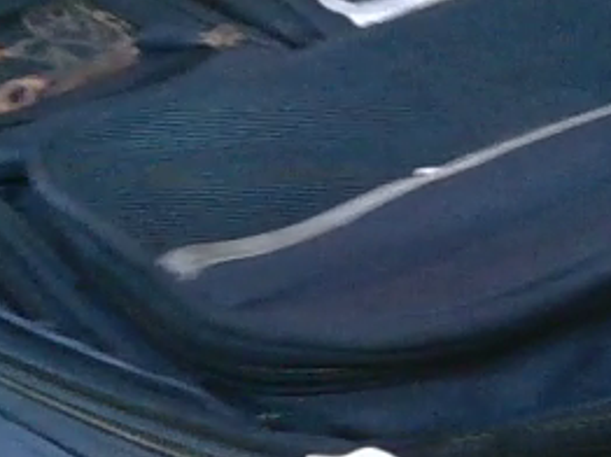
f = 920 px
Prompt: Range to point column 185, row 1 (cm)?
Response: Looks like 36.4 cm.

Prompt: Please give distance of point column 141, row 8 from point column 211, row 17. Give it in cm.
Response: They're about 3.1 cm apart.

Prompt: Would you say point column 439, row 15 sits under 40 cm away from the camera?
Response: yes

